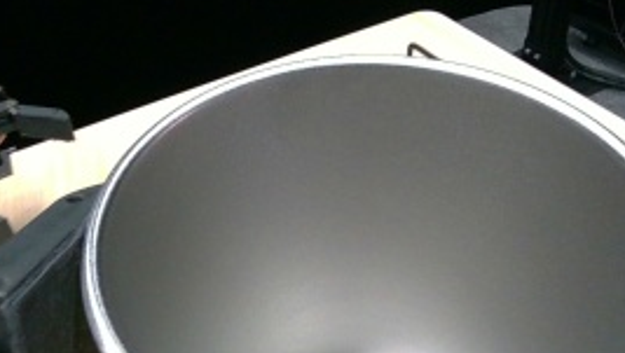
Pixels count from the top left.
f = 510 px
Of the pair the point at (x=471, y=199) and the point at (x=118, y=99), the one farther out is the point at (x=118, y=99).
Between the point at (x=340, y=26) and the point at (x=298, y=337), the greater distance from the camera belongs to the point at (x=340, y=26).
From the lens, the point at (x=359, y=330) is about 4.3 in away.
Checking the point at (x=324, y=319) against the point at (x=586, y=80), the one with less depth is the point at (x=324, y=319).
From the point at (x=359, y=330) to the point at (x=324, y=319) it is 0.3 in.
